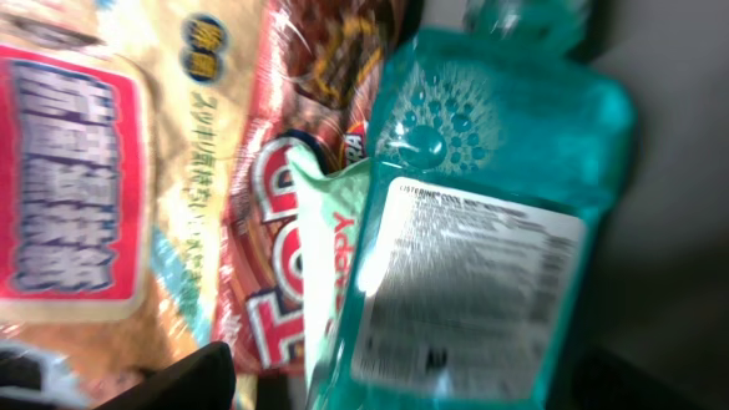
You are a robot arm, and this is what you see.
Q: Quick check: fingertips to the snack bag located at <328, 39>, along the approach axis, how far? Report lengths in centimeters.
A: 6.7 centimeters
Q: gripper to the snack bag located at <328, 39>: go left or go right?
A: left
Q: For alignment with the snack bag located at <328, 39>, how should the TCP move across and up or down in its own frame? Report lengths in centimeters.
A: 2.2 centimeters left, 6.9 centimeters up
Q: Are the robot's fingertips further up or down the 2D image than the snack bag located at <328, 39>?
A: down
